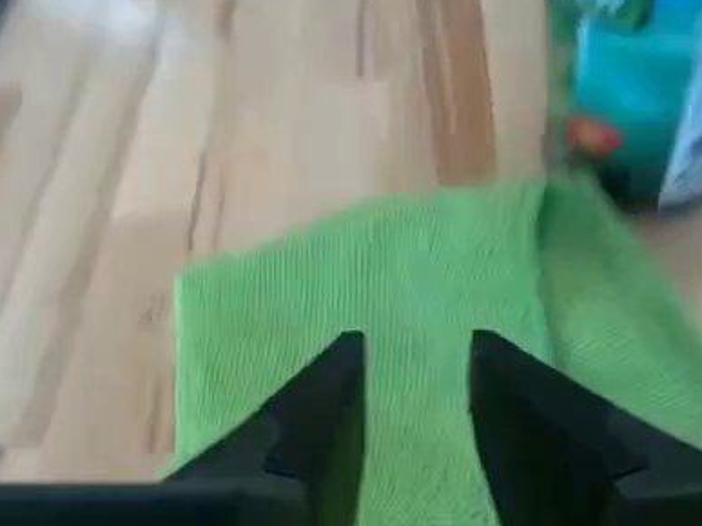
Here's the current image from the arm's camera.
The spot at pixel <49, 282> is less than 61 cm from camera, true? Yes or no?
yes
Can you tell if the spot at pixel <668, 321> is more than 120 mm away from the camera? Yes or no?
yes
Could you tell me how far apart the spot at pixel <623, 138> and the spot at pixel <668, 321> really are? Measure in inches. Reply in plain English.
From the spot at pixel <623, 138> to the spot at pixel <668, 321> it is 2 in.
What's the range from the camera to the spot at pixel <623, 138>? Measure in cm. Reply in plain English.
From the viewpoint of this photo, the spot at pixel <623, 138> is 17 cm away.
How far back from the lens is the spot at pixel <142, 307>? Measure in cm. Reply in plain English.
The distance from the camera to the spot at pixel <142, 307> is 25 cm.
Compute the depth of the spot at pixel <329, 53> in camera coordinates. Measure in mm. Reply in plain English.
From the viewpoint of this photo, the spot at pixel <329, 53> is 286 mm away.
